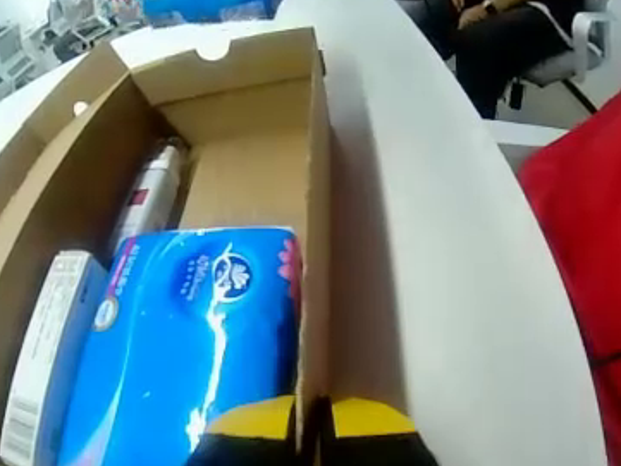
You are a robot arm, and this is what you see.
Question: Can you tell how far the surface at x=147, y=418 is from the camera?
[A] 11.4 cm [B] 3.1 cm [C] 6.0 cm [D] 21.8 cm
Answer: A

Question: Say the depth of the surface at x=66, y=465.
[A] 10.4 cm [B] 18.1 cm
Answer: A

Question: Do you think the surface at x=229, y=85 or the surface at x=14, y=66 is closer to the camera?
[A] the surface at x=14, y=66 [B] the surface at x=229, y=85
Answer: B

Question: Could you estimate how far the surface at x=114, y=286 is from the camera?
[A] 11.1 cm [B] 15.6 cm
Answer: B

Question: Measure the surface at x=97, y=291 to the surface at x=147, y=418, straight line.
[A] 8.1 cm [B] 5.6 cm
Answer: A

